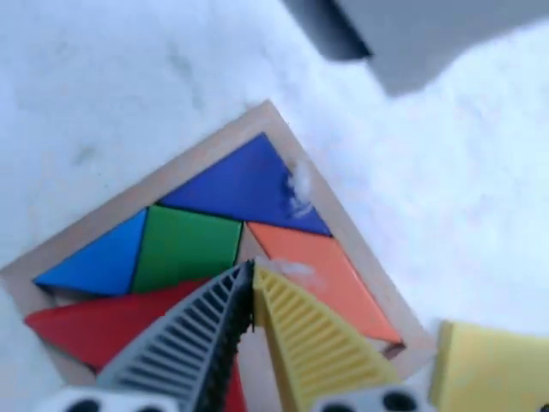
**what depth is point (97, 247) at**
Close to 14.8 centimetres.

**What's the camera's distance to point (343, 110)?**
16.5 centimetres from the camera.

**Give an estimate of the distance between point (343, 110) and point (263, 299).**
That's roughly 9.2 centimetres.

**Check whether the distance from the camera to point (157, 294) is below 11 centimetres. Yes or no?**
No

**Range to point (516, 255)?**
Its depth is about 16.7 centimetres.

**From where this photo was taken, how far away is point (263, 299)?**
Depth: 11.1 centimetres.

